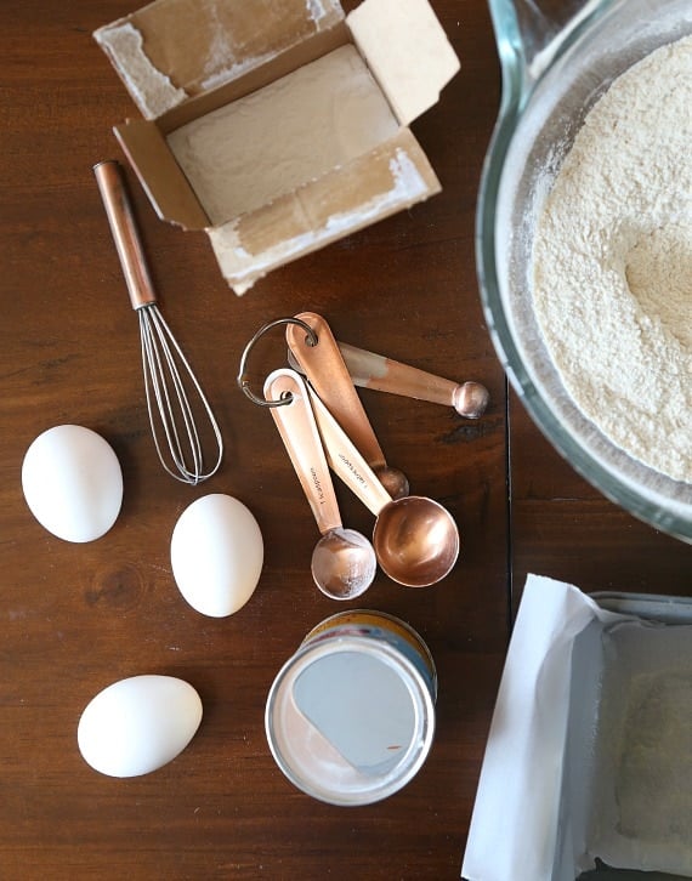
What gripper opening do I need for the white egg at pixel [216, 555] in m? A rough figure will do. 0.04 m
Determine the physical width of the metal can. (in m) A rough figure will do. 0.07 m
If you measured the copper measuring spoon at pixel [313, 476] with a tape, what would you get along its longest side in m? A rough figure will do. 0.11 m
